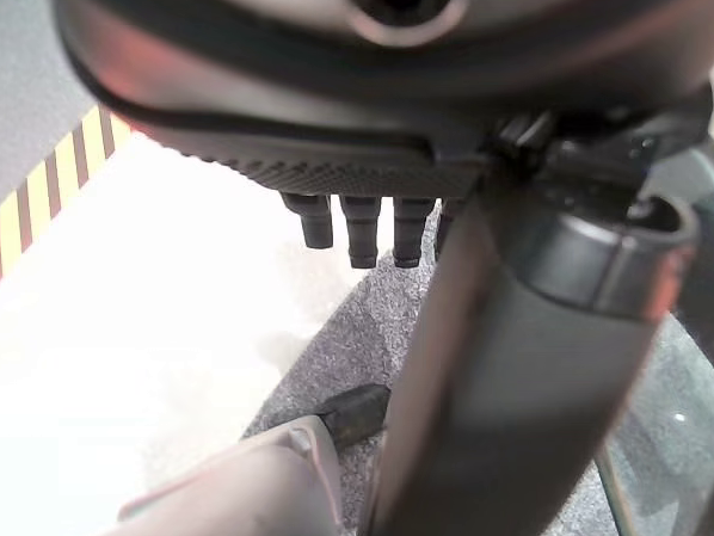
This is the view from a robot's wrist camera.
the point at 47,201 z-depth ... 23.9 in
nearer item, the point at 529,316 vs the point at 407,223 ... The point at 529,316
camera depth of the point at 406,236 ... 6.5 in
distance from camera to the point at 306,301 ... 22.9 in
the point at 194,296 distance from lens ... 22.7 in
